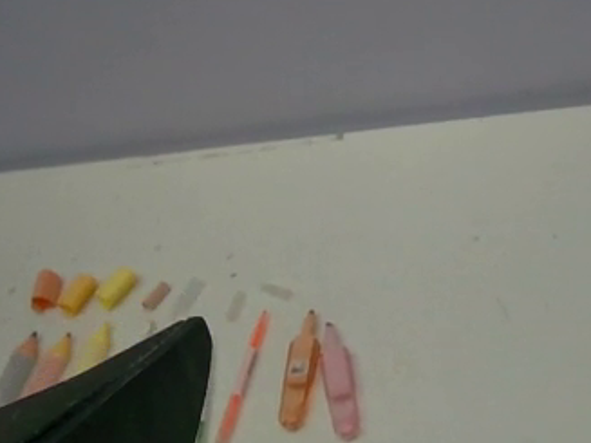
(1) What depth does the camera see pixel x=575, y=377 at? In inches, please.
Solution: Roughly 21.7 inches.
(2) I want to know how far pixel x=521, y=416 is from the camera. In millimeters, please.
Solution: About 543 millimeters from the camera.
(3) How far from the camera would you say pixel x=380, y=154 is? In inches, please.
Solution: The camera is 31.8 inches from pixel x=380, y=154.
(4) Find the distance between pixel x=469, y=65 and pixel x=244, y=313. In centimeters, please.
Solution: Roughly 36.4 centimeters.
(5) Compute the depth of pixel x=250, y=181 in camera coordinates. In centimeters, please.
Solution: 83.9 centimeters from the camera.
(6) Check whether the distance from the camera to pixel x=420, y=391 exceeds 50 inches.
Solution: No
